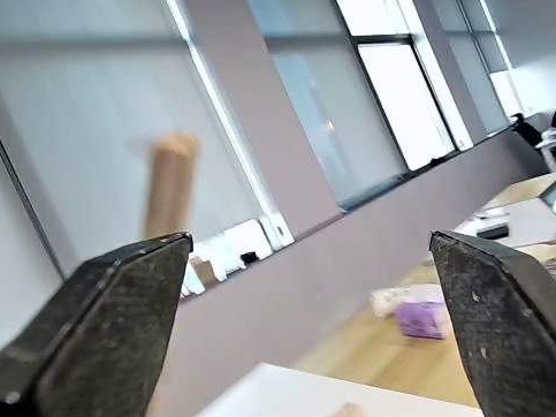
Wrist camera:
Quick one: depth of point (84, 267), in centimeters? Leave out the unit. 7.0
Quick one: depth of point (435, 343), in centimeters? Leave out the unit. 72.5
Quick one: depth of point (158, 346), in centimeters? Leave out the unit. 8.1
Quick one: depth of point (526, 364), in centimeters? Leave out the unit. 5.6
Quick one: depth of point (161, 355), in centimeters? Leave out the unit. 8.3
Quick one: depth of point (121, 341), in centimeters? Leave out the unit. 6.8
